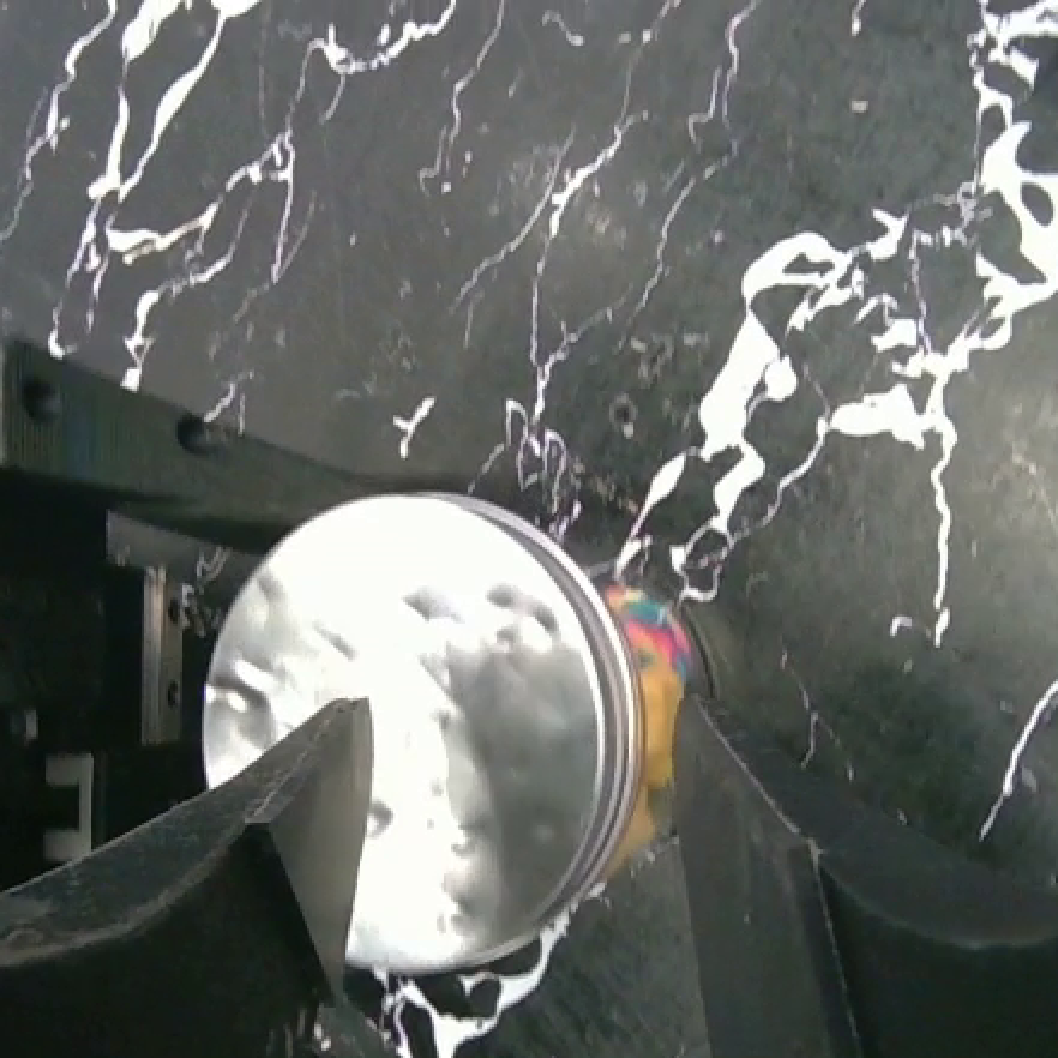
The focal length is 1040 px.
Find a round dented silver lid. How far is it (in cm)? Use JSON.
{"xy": [416, 610], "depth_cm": 18.1}
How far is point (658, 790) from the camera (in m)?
0.188
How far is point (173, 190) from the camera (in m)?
0.301
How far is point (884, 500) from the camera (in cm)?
21.4
